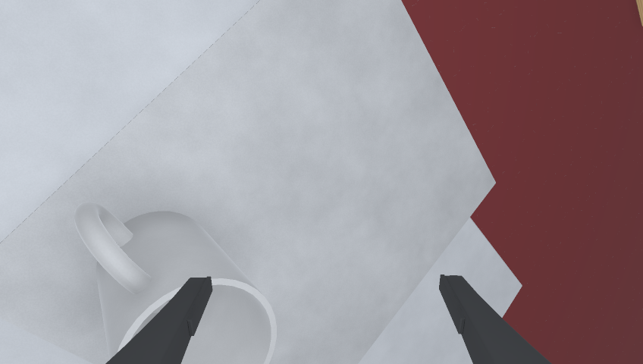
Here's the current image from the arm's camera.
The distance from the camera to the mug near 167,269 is 0.19 meters.
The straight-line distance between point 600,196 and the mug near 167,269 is 2.42 meters.
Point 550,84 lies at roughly 1.66 meters from the camera.
